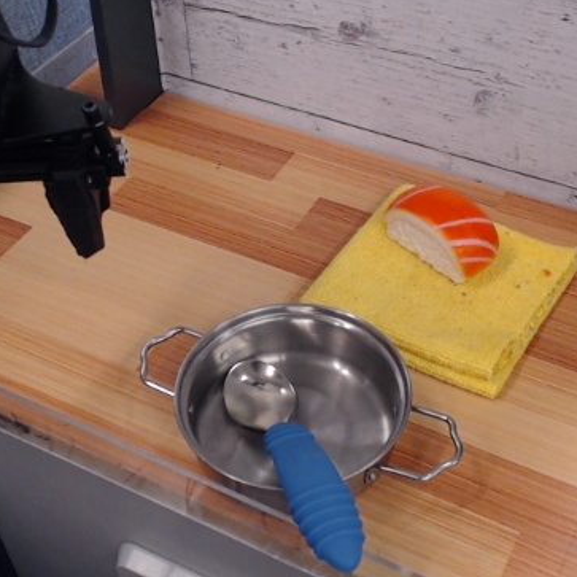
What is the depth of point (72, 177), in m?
0.327
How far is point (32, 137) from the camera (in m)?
0.319
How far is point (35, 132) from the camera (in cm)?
31.7
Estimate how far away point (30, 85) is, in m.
0.330
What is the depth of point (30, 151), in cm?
33.8
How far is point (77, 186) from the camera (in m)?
0.331
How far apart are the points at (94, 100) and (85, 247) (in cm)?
6.4
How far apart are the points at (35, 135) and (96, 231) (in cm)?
4.9
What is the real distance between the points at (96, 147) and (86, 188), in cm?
1.5
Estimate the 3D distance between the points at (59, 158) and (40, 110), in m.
0.017
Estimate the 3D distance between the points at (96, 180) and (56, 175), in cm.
1.8
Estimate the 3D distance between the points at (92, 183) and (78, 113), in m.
0.028
